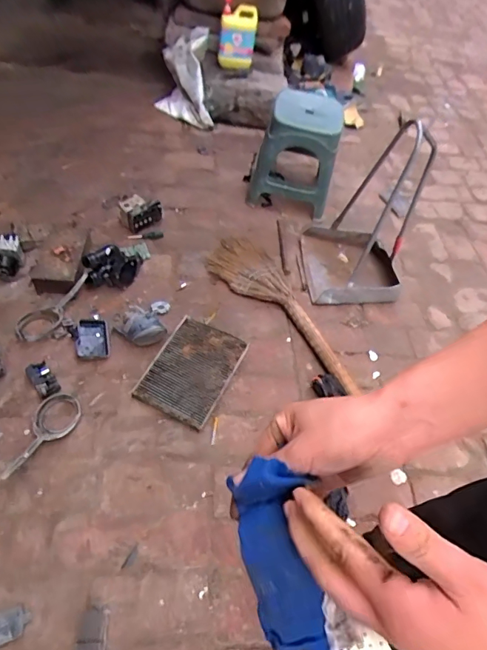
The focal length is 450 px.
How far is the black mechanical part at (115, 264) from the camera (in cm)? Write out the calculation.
Endpoints: (81, 263), (141, 263)
Actual size ≈ 17.7 cm
Size in the image = 141 − 81 = 60 px
Distance = focal length × actual size ÷ size in the image = 450 × 17.7 ÷ 60 = 132.8 cm
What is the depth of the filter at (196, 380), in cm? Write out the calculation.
Endpoints: (216, 328), (167, 416)
Actual size ≈ 26.4 cm
Size in the image = √((216 − 167)² + (416 − 328)²) = 101 px
Distance = focal length × actual size ÷ size in the image = 450 × 26.4 ÷ 101 = 117.6 cm
